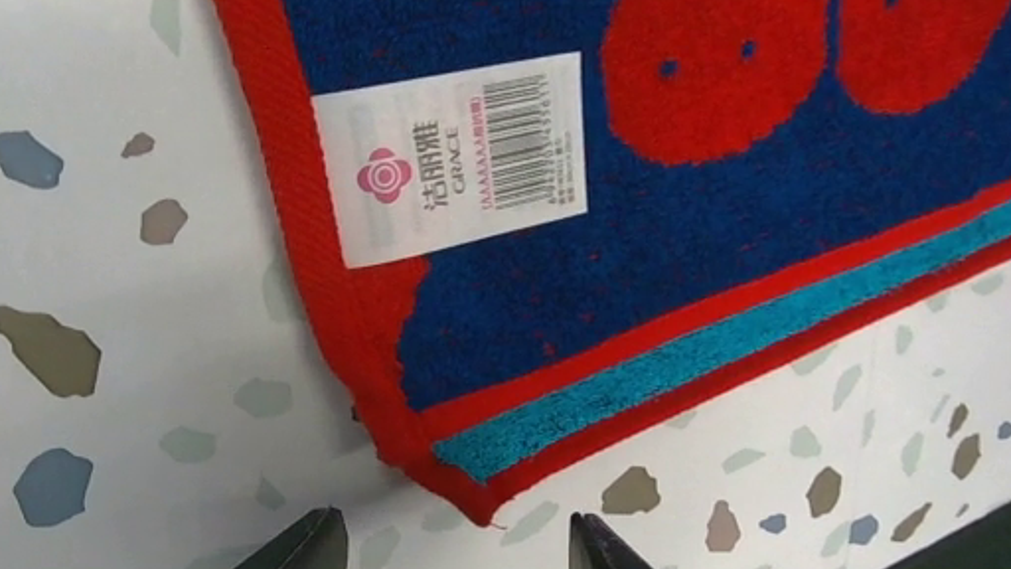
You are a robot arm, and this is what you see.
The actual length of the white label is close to 5.0 cm.
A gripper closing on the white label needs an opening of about 3.0 cm.
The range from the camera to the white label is 14.4 cm.
